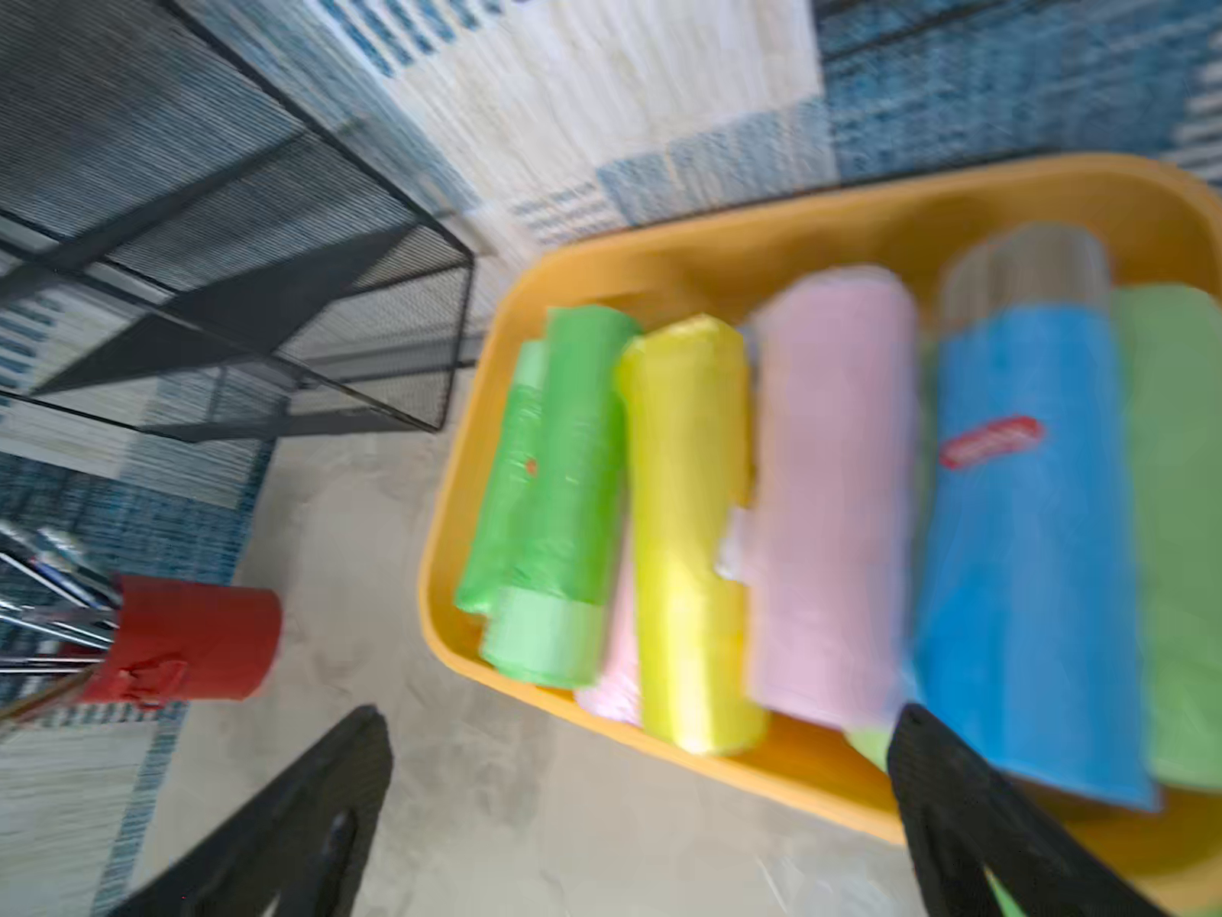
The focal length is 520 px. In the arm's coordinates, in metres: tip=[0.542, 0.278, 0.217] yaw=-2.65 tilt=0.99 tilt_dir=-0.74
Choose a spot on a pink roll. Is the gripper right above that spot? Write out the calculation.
Pink roll: at (825, 571)
Spot straight below the gripper: (773, 736)
Offset right in the picture ≈ 0.028 m
Offset up in the picture ≈ 0.043 m
Picture right, in the arm's axes = (cos(yaw), sin(yaw)) = (cos(-2.65), sin(-2.65)) = (-0.882, -0.472)
Picture up, in the arm's axes = (-sin(yaw), cos(yaw)) = (0.472, -0.882)
Move = offset right * picture right + offset up * picture up = 0.028 * (-0.882, -0.472) + 0.043 * (0.472, -0.882) = (-0.004, -0.051) m
New position = tip + move = (0.542, 0.278) + (-0.004, -0.051) = (0.538, 0.227) m
Distance to move = sqrt((-0.004)^2 + (-0.051)^2) = 0.051 m
Lined up (within 0.02 m)? 0.051 >= 0.02, so no
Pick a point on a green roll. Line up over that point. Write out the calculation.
Green roll: at (546, 632)
Spot straight below the gripper: (773, 736)
Offset right in the picture ≈ -0.079 m
Offset up in the picture ≈ 0.033 m
Picture right, in the arm's axes = (cos(yaw), sin(yaw)) = (cos(-2.65), sin(-2.65)) = (-0.882, -0.472)
Picture up, in the arm's axes = (-sin(yaw), cos(yaw)) = (0.472, -0.882)
Move = offset right * picture right + offset up * picture up = -0.079 * (-0.882, -0.472) + 0.033 * (0.472, -0.882) = (0.085, 0.008) m
New position = tip + move = (0.542, 0.278) + (0.085, 0.008) = (0.627, 0.286) m
Distance to move = sqrt(0.085^2 + 0.008^2) = 0.085 m
Lined up already (within 0.02 m)? 0.085 >= 0.02, so no
